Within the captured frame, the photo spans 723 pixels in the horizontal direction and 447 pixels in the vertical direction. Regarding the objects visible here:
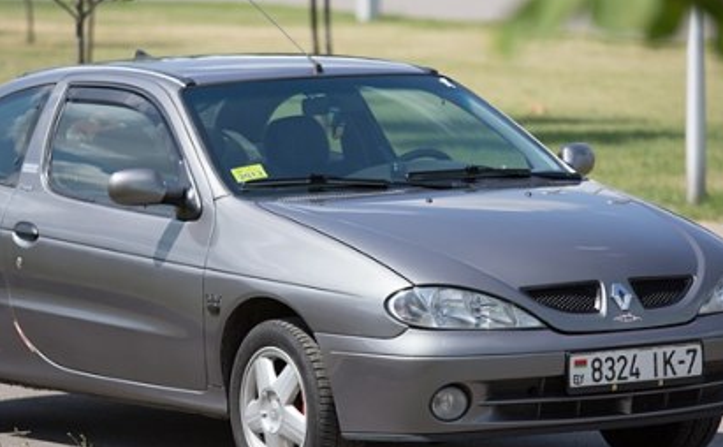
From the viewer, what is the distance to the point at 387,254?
7.45 m

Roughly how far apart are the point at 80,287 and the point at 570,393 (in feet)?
6.78

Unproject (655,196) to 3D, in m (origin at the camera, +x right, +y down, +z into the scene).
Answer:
(2.59, -0.24, 19.93)

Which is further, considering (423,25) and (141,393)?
(423,25)

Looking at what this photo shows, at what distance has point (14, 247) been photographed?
28.8 ft

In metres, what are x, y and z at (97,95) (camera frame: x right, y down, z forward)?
(-1.04, -0.50, 8.93)

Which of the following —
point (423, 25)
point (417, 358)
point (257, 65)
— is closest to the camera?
point (417, 358)

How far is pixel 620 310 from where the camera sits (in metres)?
7.49

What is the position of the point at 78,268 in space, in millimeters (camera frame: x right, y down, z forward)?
(-1063, 168, 8465)

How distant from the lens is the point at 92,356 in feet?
27.8

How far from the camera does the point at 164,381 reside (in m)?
8.20

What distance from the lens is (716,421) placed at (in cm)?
843

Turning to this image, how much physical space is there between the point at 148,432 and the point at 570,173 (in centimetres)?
209

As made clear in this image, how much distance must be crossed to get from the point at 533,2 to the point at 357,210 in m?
5.66

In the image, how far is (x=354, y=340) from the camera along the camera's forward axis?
738cm

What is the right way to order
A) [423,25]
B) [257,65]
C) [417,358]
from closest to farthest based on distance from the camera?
[417,358] < [257,65] < [423,25]

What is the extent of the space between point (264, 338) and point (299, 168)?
2.96 ft

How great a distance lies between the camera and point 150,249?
323 inches

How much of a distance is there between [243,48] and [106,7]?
27.0 metres

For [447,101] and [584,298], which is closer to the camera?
[584,298]

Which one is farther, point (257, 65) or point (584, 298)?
point (257, 65)

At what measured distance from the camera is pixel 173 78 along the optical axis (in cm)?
869

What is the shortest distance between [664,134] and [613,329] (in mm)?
20934
